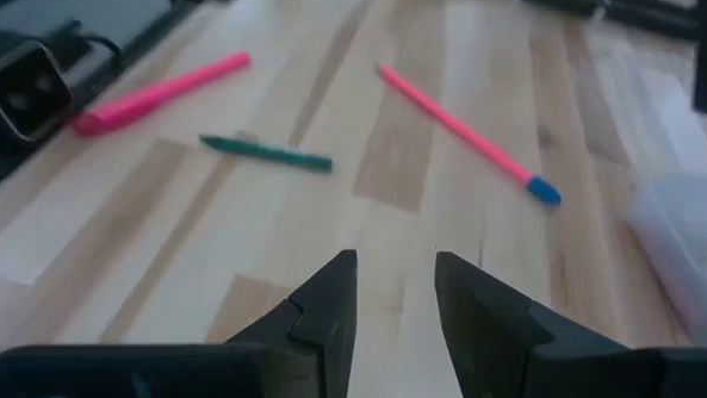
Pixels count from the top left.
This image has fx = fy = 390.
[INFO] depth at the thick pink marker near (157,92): 27 cm
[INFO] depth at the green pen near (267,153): 26 cm
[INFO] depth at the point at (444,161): 28 cm
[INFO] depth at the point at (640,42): 47 cm
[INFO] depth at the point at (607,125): 35 cm
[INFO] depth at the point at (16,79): 21 cm
